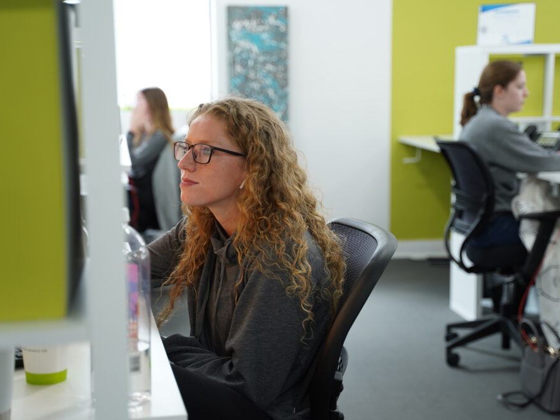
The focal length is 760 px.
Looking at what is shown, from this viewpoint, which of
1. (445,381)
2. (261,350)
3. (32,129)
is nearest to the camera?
(32,129)

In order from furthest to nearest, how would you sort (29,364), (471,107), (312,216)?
(471,107) > (312,216) > (29,364)

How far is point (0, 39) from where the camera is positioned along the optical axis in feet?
2.09

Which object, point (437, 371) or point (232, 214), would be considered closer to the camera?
point (232, 214)

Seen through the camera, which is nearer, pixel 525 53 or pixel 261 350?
pixel 261 350

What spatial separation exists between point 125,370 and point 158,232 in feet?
13.1

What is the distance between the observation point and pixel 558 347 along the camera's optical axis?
298 cm

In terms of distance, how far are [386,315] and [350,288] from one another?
102 inches

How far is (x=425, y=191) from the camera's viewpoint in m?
5.39

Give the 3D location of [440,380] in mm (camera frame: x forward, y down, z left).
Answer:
(3040, 689, -649)

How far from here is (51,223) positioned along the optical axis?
655 millimetres

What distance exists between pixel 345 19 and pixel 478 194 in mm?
2389

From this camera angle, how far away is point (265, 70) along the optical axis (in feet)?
16.7

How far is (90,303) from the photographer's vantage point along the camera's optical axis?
2.20 feet

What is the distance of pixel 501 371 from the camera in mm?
3125

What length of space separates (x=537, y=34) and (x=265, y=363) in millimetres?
4613

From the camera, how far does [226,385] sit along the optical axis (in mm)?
1284

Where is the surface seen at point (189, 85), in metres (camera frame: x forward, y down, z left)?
(5.61, -0.92, 0.67)

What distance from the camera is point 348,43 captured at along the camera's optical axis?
17.0 feet

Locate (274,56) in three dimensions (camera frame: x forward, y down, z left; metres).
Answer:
(5.08, -1.03, 0.03)

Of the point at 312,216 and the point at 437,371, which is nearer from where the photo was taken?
the point at 312,216

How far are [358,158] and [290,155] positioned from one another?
3.82 m

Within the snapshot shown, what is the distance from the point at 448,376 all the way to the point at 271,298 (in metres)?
1.97
